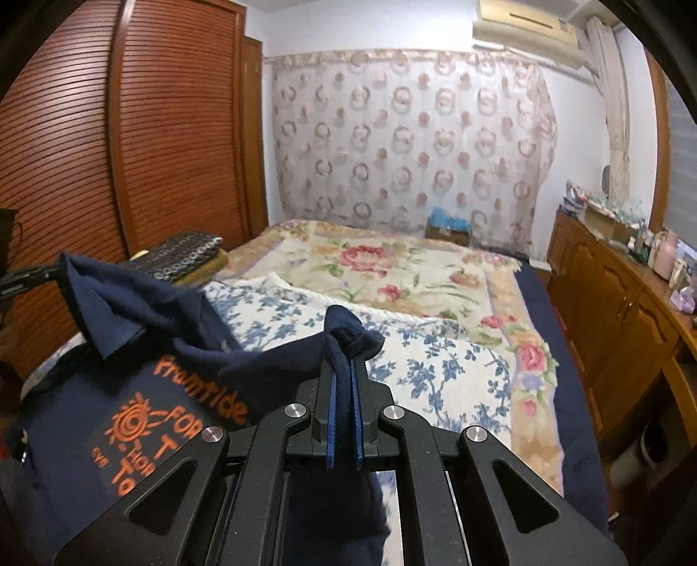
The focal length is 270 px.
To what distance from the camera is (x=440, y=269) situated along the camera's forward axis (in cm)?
113.2

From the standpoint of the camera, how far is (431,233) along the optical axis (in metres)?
1.795

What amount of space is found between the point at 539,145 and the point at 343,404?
2.174 meters

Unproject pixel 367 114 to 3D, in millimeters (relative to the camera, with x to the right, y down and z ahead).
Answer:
(200, -1323, 1725)

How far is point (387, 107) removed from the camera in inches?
65.07

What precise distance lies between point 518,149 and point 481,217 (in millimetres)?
620

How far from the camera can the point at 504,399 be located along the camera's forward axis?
25.3cm

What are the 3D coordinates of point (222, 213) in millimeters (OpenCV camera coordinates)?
(-599, -380, 1230)

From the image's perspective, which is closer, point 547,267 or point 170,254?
point 170,254

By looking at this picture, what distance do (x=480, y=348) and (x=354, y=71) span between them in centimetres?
214.3

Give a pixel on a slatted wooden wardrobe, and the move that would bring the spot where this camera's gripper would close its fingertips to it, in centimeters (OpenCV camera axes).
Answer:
[144,144], offset (-74.6, -58.4, 57.4)

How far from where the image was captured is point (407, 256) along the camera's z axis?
1.244 m

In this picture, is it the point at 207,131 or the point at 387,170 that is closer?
the point at 207,131

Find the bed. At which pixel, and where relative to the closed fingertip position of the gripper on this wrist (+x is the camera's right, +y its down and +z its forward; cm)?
(539, 296), offset (86.0, -0.2, 80.3)

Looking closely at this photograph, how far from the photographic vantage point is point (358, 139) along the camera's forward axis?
72.86 inches

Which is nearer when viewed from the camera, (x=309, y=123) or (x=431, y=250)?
(x=431, y=250)

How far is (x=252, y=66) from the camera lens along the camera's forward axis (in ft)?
5.039

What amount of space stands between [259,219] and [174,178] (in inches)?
57.64

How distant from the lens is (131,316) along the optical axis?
19.6 cm
